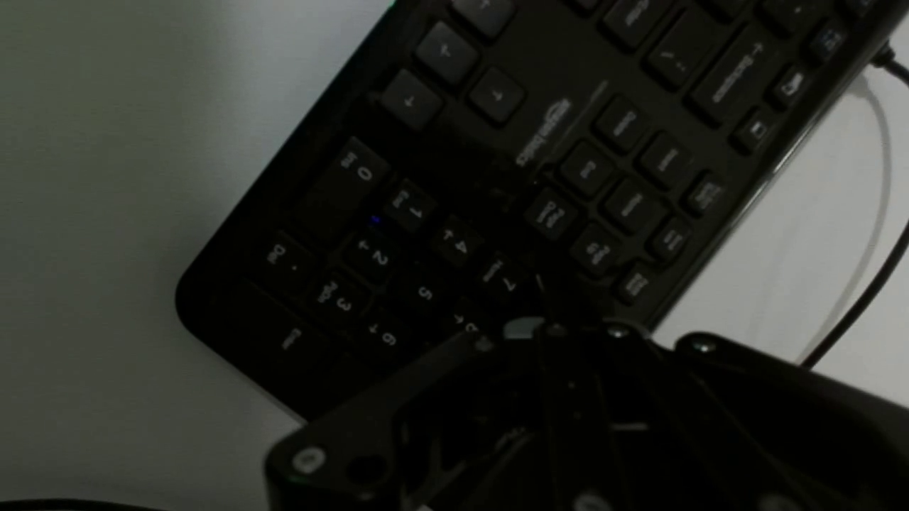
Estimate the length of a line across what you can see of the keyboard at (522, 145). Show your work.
Real span ≈ 13.4 cm
Opposite edges: (376, 27), (691, 281)
Span in the image = sqrt((691 - 376)^2 + (281 - 27)^2) = 405 px
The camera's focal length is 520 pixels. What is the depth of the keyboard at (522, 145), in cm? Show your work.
Distance from the camera = focal length * real span / span in the image = 520 * 13.4 / 405 = 17.2 cm
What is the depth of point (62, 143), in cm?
16.7
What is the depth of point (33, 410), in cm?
17.6
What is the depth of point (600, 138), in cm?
17.1
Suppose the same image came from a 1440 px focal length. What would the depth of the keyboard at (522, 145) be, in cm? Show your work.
Distance from the camera = focal length * real span / span in the image = 1440 * 13.4 / 405 = 47.6 cm
